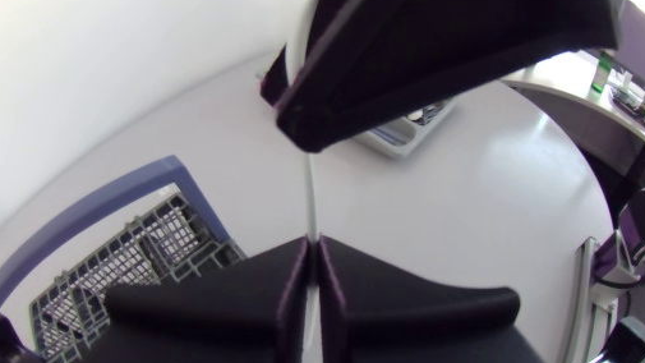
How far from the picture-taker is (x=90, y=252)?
0.327m

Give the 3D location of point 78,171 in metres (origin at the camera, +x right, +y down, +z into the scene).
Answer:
(-0.507, -0.013, 0.446)

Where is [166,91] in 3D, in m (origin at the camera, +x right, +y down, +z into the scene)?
(-0.383, -0.219, 0.615)

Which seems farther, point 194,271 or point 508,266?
point 508,266

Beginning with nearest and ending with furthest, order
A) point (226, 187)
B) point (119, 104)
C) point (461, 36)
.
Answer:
point (461, 36)
point (226, 187)
point (119, 104)

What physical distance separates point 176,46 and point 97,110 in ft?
0.798

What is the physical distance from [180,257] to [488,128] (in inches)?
23.66

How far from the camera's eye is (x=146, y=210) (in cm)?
38.8

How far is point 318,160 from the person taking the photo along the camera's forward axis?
0.466 meters

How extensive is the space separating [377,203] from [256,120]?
11.47 inches

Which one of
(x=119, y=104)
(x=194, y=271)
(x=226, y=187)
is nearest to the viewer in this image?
(x=194, y=271)

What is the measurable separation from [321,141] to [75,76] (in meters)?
0.627

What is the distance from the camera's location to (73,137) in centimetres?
45.0

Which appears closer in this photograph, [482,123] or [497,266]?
[497,266]

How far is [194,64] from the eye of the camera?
64.4 cm

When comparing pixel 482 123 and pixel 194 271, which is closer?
pixel 194 271

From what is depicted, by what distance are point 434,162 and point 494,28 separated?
1.430ft

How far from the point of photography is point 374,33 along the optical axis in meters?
0.059

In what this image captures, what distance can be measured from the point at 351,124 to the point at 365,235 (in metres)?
0.310

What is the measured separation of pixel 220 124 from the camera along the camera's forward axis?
540 mm

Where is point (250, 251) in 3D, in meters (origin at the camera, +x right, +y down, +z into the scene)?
(-0.090, 0.088, 0.351)

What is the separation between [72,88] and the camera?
1.328 ft

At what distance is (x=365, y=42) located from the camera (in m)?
0.061
